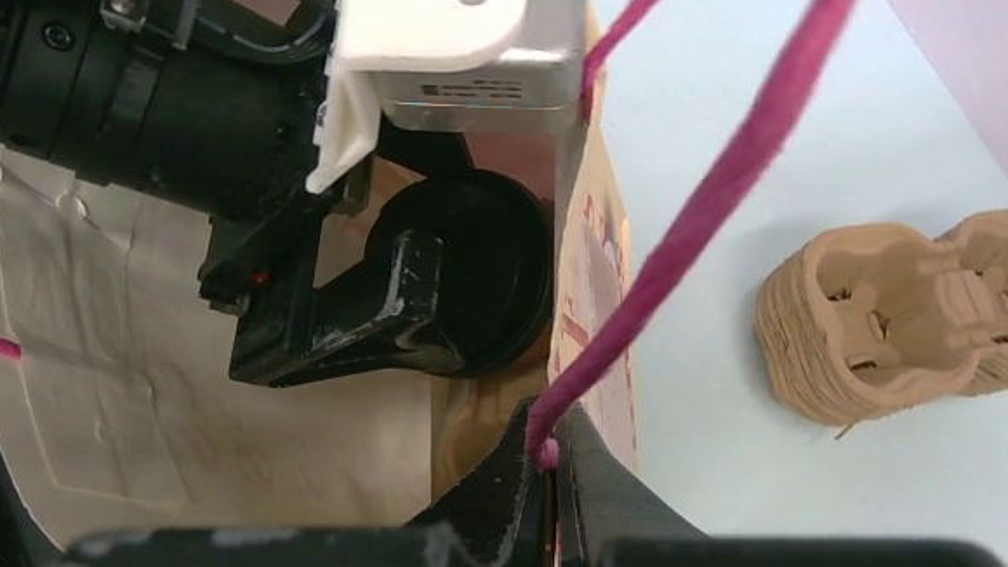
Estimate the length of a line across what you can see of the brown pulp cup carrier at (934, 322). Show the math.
Actual span ≈ 9.9 cm
Edges: (915, 230), (949, 393)
Span in the image = √((949 - 915)² + (393 - 230)²) = 167 px
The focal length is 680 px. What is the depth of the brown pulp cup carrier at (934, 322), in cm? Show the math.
Distance from the camera = focal length · actual span / span in the image = 680 · 9.9 / 167 = 40.3 cm
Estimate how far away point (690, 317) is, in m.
0.45
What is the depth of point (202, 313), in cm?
36.0
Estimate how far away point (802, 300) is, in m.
0.37
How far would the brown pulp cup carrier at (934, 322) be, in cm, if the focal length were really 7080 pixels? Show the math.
Distance from the camera = focal length · actual span / span in the image = 7080 · 9.9 / 167 = 419.7 cm
